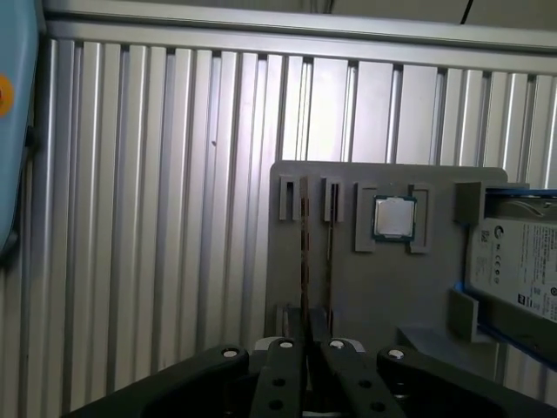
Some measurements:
Operator: Estimate the distance that separates the grey holder @ [383, 287] and the spot at pixel [422, 206]. (Unit: cm)
Robot: It comes to 7.7 cm.
Operator: What's the range from the camera to the spot at pixel [3, 171] (cm)?
Robot: The depth is 26.1 cm.
Operator: how far between the spot at pixel [3, 171] and the table @ [175, 219]
(Unit: cm)
Robot: Approximately 13.2 cm.
Operator: Please compute the straight-line distance between the spot at pixel [543, 165] and the spot at pixel [114, 33]. (Unit: cm)
Robot: Somewhere around 39.3 cm.
Operator: Estimate how far the spot at pixel [88, 105] lies from the spot at pixel [273, 70] in the physical scene. (Unit: cm)
Robot: Roughly 16.4 cm.
Operator: Depth estimate for the grey holder @ [383, 287], please. (Unit: cm)
Robot: 29.9 cm or so.
